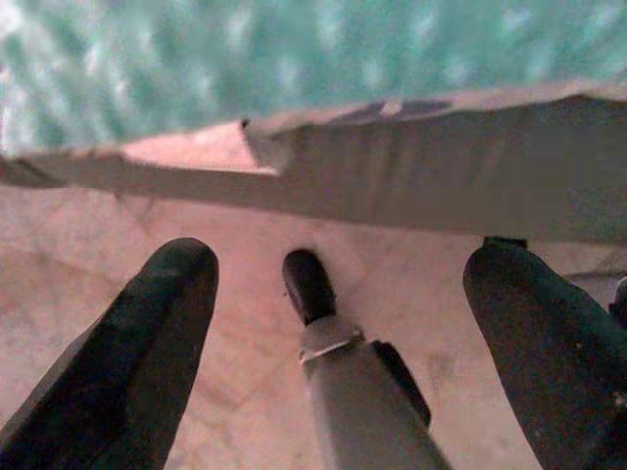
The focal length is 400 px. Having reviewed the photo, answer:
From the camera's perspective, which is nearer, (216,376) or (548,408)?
(548,408)

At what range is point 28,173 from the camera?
211 mm

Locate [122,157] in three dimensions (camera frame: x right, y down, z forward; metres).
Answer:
(-0.093, -0.037, 0.189)

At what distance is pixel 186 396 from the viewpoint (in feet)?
0.26

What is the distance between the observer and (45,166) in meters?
0.20

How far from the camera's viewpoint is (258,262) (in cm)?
65.4

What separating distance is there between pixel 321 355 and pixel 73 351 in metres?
0.28

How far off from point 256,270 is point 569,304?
604 mm

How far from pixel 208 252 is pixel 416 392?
0.817 ft

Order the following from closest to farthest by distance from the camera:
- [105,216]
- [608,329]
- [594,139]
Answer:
[608,329]
[594,139]
[105,216]

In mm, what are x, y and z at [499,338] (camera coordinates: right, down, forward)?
(40, 23, 87)

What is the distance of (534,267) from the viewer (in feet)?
0.27

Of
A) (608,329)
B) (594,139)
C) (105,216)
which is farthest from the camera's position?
(105,216)

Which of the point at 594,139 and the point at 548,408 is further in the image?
the point at 594,139

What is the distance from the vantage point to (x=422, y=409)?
284 millimetres

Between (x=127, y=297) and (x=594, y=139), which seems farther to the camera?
(x=594, y=139)

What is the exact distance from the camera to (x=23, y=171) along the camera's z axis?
8.18 inches

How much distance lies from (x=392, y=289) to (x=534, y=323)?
1.961 feet

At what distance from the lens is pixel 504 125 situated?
6.90 inches

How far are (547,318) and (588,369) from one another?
0.01 metres

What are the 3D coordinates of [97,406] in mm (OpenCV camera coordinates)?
(-30, 24, 54)

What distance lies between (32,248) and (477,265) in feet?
2.45

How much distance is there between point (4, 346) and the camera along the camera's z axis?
67.7cm
